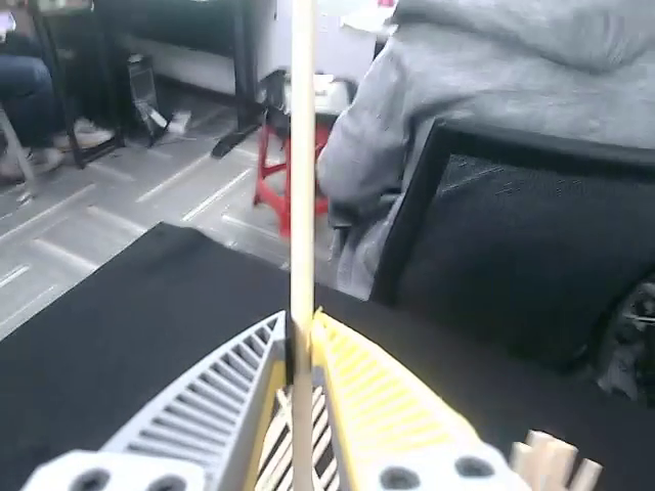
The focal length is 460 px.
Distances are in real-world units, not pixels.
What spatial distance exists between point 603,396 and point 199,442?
1.747 ft

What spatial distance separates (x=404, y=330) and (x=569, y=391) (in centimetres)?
17.8

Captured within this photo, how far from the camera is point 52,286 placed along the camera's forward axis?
140.7 cm

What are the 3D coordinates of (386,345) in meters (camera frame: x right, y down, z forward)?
(0.078, 0.118, 0.518)

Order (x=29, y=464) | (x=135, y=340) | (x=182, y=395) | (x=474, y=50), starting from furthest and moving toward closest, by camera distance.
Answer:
(x=474, y=50), (x=135, y=340), (x=29, y=464), (x=182, y=395)

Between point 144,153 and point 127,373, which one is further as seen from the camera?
point 144,153

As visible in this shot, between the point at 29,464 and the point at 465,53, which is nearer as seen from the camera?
the point at 29,464

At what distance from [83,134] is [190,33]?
1.946 ft

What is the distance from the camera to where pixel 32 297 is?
137.2cm

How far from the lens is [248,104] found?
200.0 cm

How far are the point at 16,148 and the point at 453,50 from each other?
1.62 m

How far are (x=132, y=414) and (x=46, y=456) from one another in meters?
0.07

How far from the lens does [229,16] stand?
176.0 centimetres

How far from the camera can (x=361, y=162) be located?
75.0 centimetres

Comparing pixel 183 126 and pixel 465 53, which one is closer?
pixel 465 53

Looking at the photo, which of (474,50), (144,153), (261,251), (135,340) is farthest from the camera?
(144,153)

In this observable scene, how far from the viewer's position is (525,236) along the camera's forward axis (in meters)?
0.57

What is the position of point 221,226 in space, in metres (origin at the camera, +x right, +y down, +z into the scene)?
(-0.342, -0.046, 1.673)

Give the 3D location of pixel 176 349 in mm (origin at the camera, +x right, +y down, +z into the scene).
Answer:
(-150, 118, 499)

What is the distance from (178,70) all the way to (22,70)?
689mm

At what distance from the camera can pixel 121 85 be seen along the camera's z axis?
6.154 ft

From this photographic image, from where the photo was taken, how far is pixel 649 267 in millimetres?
589

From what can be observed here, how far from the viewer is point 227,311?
541 mm
